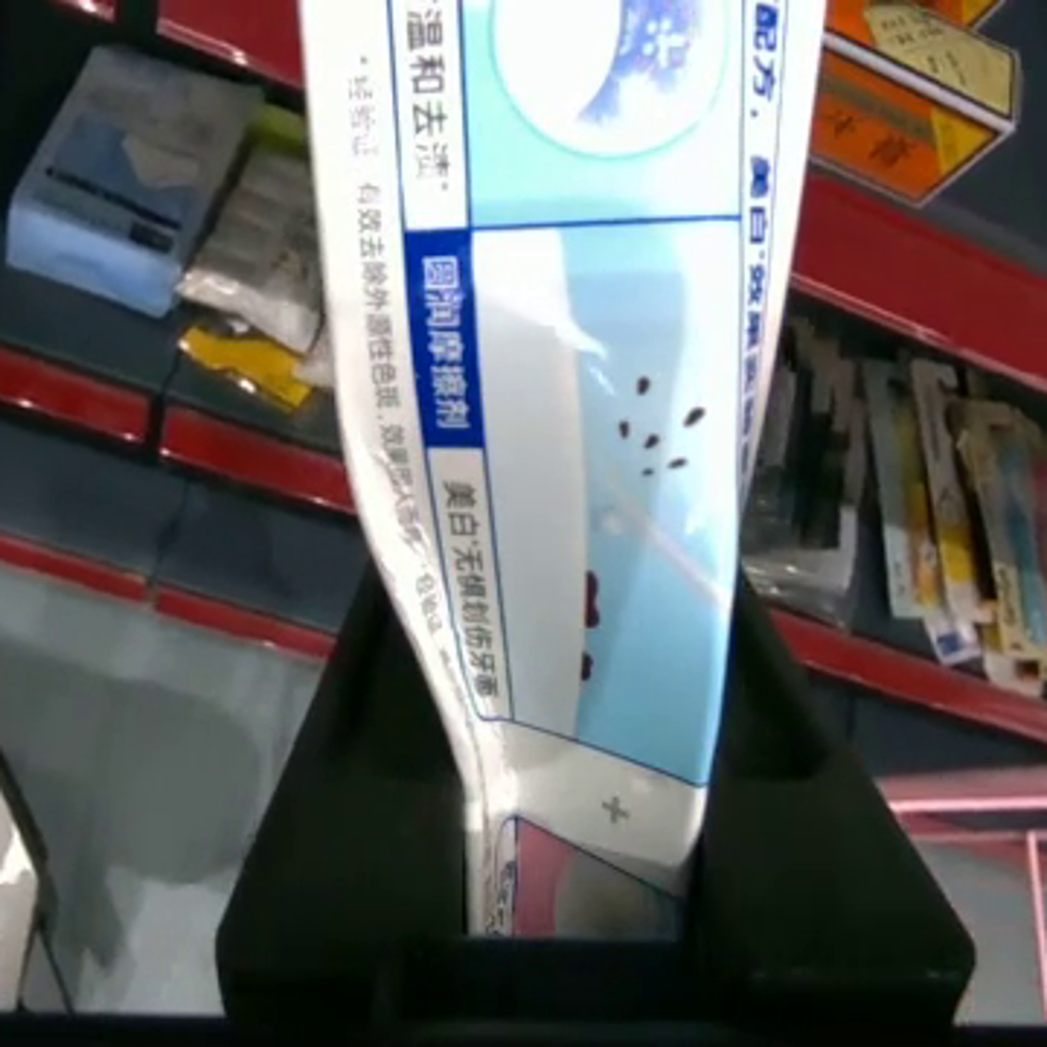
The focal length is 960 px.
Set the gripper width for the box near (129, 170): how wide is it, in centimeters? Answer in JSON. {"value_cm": 12.2}
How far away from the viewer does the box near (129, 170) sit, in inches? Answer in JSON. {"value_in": 27.6}
